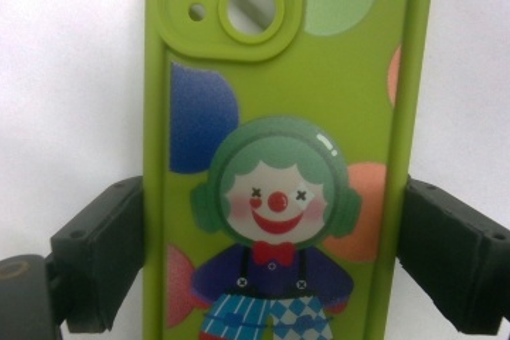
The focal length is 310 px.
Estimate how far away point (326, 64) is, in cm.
7.6
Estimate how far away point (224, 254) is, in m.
0.08
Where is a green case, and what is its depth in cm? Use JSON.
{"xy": [281, 109], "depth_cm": 7.8}
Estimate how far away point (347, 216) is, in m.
0.08
